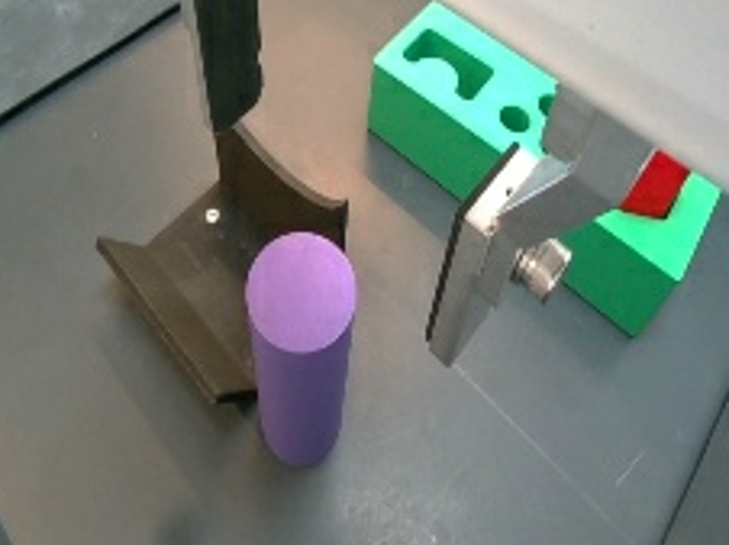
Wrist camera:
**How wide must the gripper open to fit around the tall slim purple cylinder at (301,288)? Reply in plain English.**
The width across the tall slim purple cylinder at (301,288) works out to 1.7 inches.

